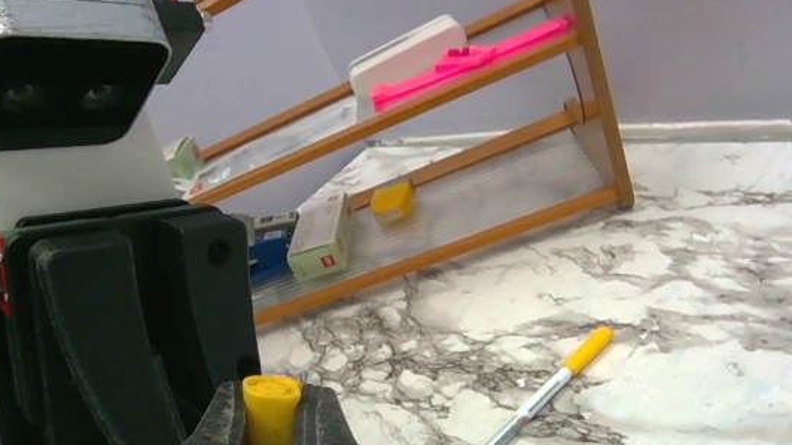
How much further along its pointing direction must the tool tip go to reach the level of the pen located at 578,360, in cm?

about 16.1cm

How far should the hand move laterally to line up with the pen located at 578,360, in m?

right by 0.183m

